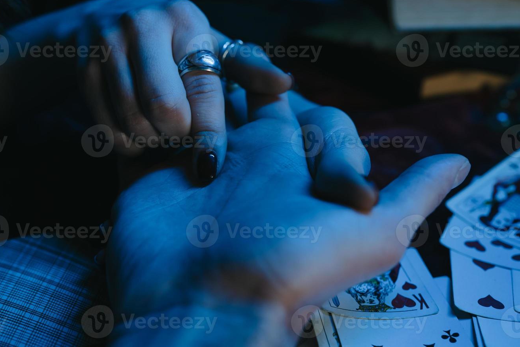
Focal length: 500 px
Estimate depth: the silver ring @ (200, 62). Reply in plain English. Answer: 26.6 centimetres.
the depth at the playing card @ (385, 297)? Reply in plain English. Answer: About 23.7 centimetres.
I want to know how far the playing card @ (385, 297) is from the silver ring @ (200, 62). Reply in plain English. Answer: Straight line: 15.0 centimetres.
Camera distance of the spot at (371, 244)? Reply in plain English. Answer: Its depth is about 18.3 centimetres.
